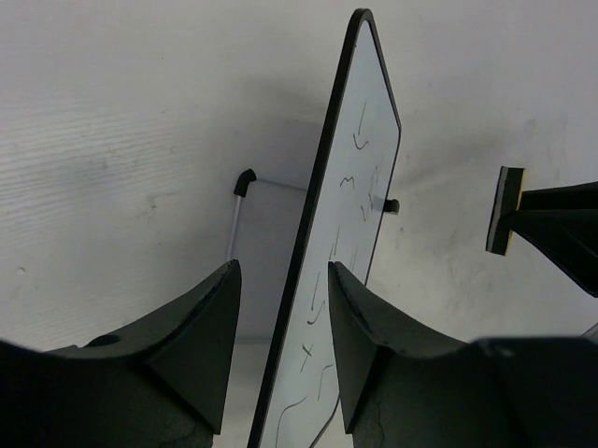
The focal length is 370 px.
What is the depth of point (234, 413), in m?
0.341
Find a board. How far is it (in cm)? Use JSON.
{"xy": [353, 165], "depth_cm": 23.3}
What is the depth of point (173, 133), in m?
0.289
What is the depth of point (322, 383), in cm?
28.2
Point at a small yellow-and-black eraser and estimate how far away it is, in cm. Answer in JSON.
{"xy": [507, 196], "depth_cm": 28.0}
